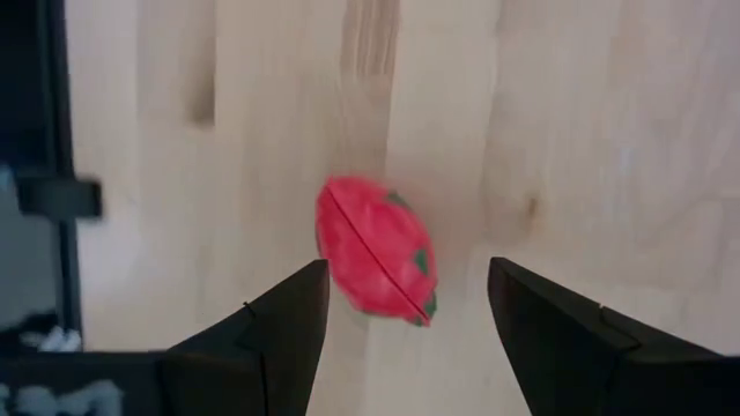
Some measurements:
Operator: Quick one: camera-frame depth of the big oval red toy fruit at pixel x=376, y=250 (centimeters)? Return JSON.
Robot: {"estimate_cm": 15.0}
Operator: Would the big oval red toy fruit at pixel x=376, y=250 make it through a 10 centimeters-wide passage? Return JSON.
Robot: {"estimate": true}
